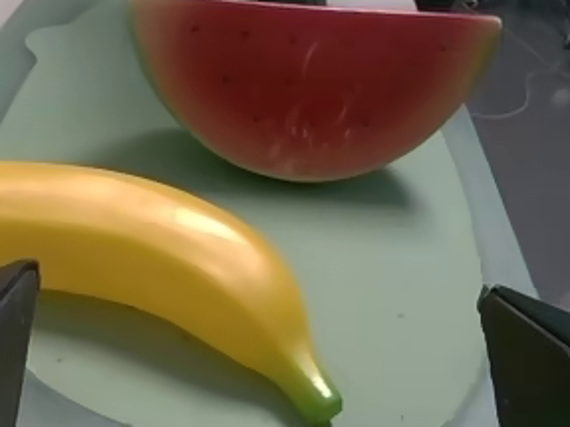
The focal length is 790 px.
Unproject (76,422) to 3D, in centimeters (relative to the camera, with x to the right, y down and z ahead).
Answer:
(-4.9, 4.9, 17.7)

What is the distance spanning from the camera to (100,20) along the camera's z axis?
14.05 inches

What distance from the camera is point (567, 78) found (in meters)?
2.638

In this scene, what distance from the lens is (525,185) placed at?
2.041 metres

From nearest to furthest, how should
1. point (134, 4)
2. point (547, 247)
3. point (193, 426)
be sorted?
point (193, 426)
point (134, 4)
point (547, 247)

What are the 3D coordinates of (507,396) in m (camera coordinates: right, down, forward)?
(0.032, 0.027, 0.118)

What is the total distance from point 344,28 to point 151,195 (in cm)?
9.0

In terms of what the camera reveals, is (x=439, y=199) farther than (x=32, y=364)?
Yes

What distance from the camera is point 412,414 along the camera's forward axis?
20.5cm

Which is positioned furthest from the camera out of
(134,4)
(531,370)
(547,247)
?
(547,247)

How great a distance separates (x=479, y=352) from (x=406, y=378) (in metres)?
0.028

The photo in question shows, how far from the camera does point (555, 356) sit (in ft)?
0.343

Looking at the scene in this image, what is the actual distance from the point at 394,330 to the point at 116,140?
121mm

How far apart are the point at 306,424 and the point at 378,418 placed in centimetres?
2.0

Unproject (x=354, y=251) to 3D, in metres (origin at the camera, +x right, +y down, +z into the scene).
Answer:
(0.022, 0.012, 0.257)

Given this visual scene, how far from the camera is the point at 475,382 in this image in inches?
8.64

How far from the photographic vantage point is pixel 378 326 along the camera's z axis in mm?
230

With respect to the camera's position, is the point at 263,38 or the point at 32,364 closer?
the point at 32,364

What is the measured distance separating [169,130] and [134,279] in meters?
0.109

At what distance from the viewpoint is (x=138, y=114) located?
297mm

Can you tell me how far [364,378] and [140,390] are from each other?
0.061 m

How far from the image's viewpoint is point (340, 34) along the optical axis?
0.254 m

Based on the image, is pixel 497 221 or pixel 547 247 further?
pixel 547 247
